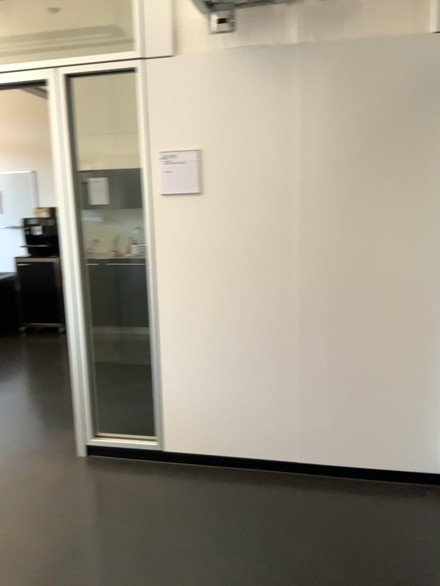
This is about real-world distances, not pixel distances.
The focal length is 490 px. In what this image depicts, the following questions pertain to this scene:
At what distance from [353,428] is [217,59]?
1944 mm

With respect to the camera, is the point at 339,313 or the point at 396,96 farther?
the point at 339,313

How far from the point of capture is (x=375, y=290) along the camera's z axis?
7.82 feet

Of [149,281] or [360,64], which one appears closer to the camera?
[360,64]

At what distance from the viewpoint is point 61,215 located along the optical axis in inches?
104

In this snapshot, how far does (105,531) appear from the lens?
2199mm

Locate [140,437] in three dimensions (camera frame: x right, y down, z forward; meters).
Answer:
(-0.47, 0.84, 2.83)

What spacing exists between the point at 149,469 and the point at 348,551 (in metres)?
1.14

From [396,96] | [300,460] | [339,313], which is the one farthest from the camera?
[300,460]

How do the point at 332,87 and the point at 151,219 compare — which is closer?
the point at 332,87

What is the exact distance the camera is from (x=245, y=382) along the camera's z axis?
8.53 ft

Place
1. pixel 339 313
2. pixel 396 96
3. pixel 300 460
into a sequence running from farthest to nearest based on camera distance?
1. pixel 300 460
2. pixel 339 313
3. pixel 396 96

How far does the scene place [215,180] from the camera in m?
2.45

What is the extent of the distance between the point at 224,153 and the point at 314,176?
0.45 m

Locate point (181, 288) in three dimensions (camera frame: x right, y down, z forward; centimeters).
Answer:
(-21, -1, 258)

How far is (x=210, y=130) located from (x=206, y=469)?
1.78m

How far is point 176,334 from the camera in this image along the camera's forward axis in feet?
8.63

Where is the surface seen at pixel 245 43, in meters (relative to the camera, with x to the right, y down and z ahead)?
(0.11, -1.17, 2.32)

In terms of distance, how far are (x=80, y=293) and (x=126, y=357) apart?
2139mm

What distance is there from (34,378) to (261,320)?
2.61 m

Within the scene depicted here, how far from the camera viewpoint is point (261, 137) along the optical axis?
2369 millimetres

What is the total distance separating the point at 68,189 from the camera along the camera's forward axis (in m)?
2.57

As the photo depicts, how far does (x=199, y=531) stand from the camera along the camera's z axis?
2182mm
